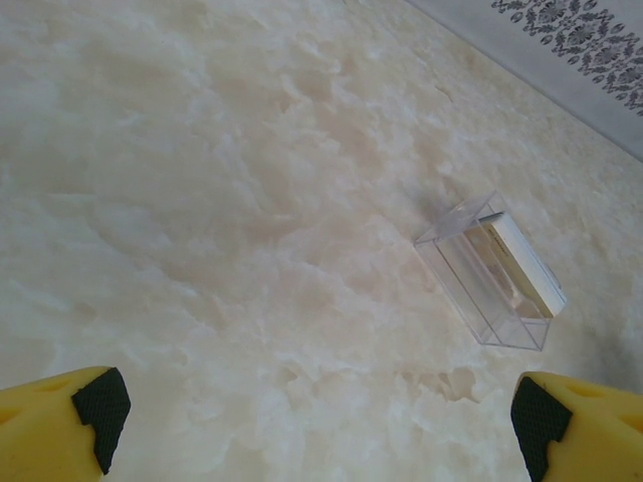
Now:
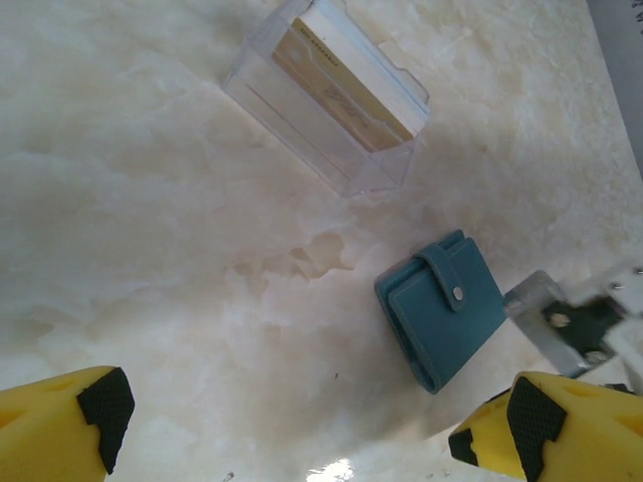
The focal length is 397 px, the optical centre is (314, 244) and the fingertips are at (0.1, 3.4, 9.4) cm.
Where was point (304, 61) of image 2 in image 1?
[482, 246]
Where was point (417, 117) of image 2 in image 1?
[557, 303]
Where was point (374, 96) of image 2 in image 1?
[529, 282]
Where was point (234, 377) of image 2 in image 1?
[388, 456]
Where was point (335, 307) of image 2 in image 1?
[463, 429]
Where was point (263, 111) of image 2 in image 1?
[441, 267]
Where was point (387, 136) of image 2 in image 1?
[531, 309]
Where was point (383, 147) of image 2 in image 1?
[525, 315]
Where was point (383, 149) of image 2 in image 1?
[525, 317]
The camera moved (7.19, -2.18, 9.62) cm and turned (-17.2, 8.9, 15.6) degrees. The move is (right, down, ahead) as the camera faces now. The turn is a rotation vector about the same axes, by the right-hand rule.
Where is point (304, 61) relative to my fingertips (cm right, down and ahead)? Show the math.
Match in image 1: (482, 246)
Lens distortion: small
Corrected for the turn = (482, 246) rotated by (17.2, -8.9, -15.6) degrees = (399, 89)
Shift in x = 399 - 304 = 95 px
Pixels from centre = 399 - 314 = 85 px
Depth = (focal length × move right - pixels from centre × move ahead) / shift = (397 × 7.19 - 85 × 9.62) / 95 = (2854.43 - 817.7) / 95 = 2036.73 / 95 = 21.4 cm
Right of the camera = (x - centre x) × depth / focal length = (304 - 314) × 21.4 / 397 = -0.5 cm
Down from the camera = (y - centre y) × depth / focal length = (61 - 244) × 21.4 / 397 = -9.9 cm
From the fingertips = (right, down, depth) - fingertips = (-0.5, -9.9, 21.4) - (0.1, 3.4, 9.4) = (-0.6, -13.3, 12.0) cm
Would the fingertips close on that exact spot? no
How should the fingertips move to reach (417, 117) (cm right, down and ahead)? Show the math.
Match in image 1: (557, 303)
Lens distortion: too large to triangulate
Depth ≈ 21.3 cm
Right of the camera = (x - centre x) × depth / focal length = (417 - 314) × 21.3 / 397 = 5.5 cm
Down from the camera = (y - centre y) × depth / focal length = (117 - 244) × 21.3 / 397 = -6.8 cm
From the fingertips = (right, down, depth) - fingertips = (5.5, -6.8, 21.3) - (0.1, 3.4, 9.4) = (5.4, -10.2, 11.9) cm
Would the fingertips close on that exact spot? no
